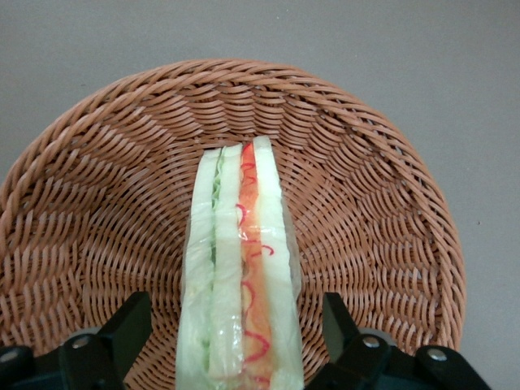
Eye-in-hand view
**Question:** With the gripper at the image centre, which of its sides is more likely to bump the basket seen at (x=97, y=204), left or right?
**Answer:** left

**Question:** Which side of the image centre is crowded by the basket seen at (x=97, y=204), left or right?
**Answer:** left

